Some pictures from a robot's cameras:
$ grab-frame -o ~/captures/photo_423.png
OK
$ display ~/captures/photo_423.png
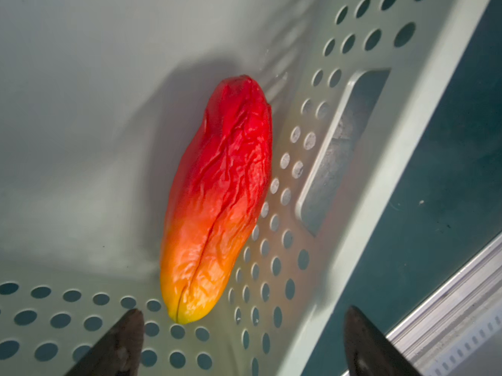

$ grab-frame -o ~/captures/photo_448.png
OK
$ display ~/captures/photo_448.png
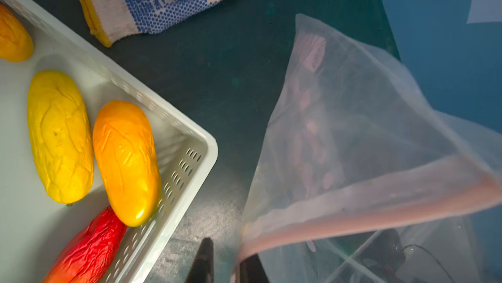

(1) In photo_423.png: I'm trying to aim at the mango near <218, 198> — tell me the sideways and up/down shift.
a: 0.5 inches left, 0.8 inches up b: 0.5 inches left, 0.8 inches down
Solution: a
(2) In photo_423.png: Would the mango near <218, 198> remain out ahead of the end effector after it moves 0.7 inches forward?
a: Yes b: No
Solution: a
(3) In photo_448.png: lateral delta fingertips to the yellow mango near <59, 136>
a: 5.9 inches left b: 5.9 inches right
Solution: a
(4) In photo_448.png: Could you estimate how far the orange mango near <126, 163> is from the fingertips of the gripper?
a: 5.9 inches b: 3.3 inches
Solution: a
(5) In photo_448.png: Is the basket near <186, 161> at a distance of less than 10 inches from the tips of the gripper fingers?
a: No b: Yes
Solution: b
